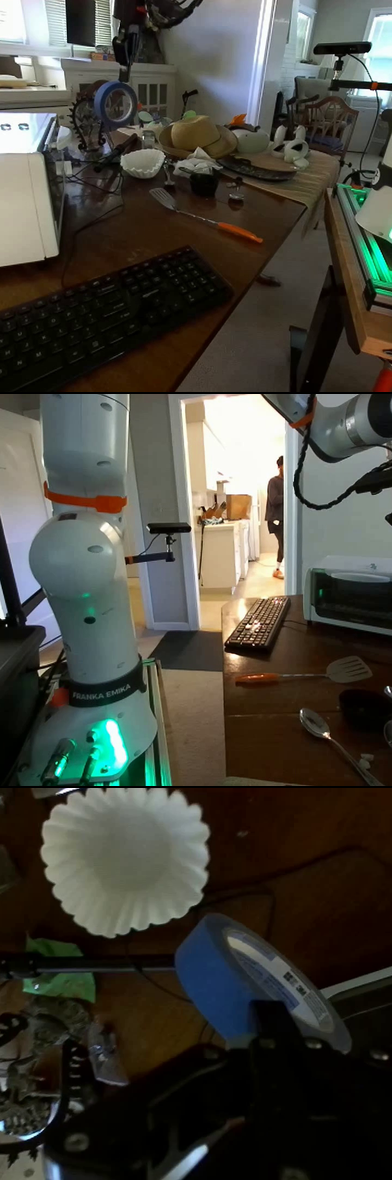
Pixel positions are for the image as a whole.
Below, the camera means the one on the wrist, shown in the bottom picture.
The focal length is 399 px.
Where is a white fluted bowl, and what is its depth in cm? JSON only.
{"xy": [129, 848], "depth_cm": 41.6}
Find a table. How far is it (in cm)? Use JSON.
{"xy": [385, 821], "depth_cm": 38.7}
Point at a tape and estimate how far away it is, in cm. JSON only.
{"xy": [208, 975], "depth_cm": 18.1}
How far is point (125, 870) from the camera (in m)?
0.427
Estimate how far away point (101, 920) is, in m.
0.425
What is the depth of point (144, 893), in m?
0.429
